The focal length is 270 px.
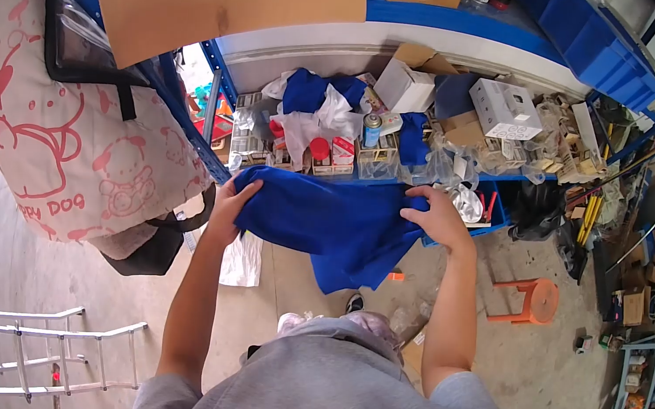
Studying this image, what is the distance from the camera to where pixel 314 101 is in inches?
35.76

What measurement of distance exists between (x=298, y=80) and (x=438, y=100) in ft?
1.680

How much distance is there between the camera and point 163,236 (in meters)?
0.604

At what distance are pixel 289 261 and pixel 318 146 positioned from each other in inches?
38.42

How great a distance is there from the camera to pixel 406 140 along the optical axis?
957mm

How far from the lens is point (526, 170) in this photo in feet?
3.435

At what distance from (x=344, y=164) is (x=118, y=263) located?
0.756 metres

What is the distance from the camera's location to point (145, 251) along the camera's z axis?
0.529 m

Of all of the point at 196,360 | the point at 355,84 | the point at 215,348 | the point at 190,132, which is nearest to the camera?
the point at 196,360

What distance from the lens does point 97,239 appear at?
1.265ft

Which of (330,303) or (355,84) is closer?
(355,84)

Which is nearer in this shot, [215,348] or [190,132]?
[190,132]

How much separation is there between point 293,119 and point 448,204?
64.4cm

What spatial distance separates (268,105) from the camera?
3.237ft

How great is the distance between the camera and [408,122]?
96.5 centimetres

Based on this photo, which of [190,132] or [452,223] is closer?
[452,223]

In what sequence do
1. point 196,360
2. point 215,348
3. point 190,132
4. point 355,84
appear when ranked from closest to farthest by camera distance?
point 196,360 < point 190,132 < point 355,84 < point 215,348

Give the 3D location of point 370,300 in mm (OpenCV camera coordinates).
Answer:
(273, 602, 1620)

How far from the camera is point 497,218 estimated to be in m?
1.304

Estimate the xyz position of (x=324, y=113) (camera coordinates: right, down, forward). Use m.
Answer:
(-0.009, -0.323, 0.929)

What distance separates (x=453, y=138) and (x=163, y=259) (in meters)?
1.109

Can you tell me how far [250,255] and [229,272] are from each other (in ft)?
0.581

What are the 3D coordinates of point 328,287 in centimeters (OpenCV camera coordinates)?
(0.6, 30.0, 95.0)
